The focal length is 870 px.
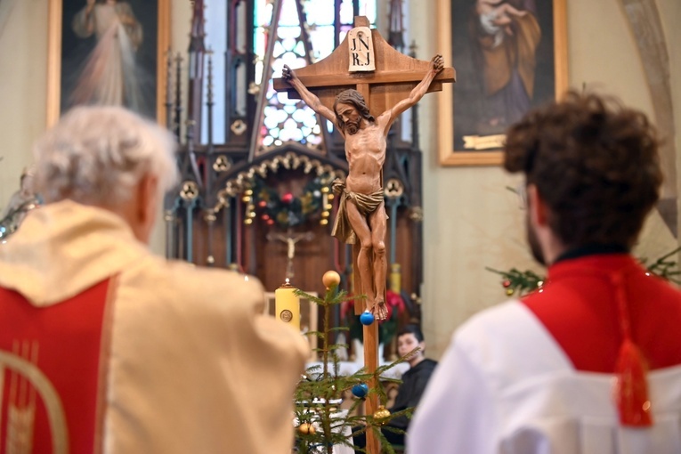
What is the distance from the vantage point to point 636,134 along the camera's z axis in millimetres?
1519

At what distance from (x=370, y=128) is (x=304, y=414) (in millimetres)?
1494

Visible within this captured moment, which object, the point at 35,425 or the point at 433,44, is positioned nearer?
the point at 35,425

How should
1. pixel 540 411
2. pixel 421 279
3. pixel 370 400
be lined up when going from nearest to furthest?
pixel 540 411 < pixel 370 400 < pixel 421 279

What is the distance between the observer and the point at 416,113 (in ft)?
26.9

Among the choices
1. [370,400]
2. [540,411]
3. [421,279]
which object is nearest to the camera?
[540,411]

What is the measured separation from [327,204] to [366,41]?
4.11m

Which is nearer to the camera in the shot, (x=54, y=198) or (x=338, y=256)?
(x=54, y=198)

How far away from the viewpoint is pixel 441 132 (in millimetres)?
8633

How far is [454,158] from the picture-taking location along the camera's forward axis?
8617mm

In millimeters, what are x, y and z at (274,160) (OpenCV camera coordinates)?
(-619, -623, 8164)

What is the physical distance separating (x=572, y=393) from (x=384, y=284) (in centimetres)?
240

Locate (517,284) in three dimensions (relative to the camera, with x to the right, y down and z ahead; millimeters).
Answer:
(1514, 491, 7426)

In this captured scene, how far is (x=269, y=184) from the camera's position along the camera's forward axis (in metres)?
8.42

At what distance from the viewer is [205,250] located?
8383 millimetres

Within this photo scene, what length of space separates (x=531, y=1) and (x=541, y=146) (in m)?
7.60

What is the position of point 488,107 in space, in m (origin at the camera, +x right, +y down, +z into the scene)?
(1.46, -1.18, 8.59)

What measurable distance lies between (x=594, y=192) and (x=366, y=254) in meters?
2.44

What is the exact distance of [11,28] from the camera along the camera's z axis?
360 inches

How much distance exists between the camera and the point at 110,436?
1.57m

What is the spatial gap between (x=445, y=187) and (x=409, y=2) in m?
1.95

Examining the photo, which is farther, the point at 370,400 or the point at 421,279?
the point at 421,279

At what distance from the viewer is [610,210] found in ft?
4.95
